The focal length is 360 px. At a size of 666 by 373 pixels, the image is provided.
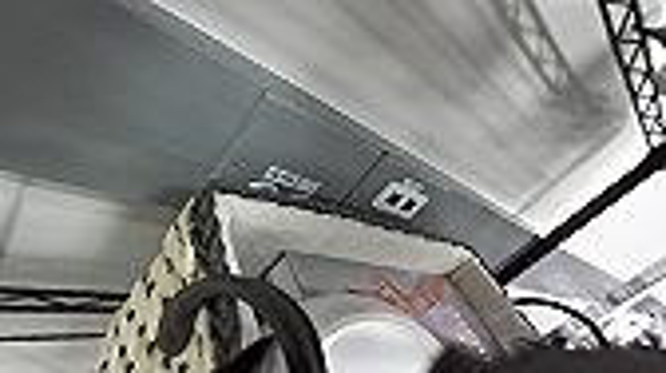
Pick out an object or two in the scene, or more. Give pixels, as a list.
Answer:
- basket [180,287]

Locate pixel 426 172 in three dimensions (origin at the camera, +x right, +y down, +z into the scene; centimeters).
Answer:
(10.1, -2.5, 36.5)

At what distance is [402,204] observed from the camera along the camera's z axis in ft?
1.24

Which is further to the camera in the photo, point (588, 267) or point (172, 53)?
point (588, 267)

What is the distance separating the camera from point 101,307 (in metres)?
0.32

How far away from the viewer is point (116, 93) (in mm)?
199

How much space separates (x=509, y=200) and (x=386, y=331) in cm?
47.7

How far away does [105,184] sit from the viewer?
0.777 feet

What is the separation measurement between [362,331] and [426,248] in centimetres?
23.0

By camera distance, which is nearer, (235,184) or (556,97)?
(235,184)

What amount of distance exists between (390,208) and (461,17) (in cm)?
18.8

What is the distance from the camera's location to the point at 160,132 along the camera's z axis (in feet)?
0.74

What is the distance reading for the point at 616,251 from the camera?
0.94 metres

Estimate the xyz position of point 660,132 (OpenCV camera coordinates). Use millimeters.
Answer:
(463, -89, 492)

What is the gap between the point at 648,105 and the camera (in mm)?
439

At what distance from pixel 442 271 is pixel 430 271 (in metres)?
0.02

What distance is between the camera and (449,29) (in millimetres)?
312

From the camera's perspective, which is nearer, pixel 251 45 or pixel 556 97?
pixel 251 45
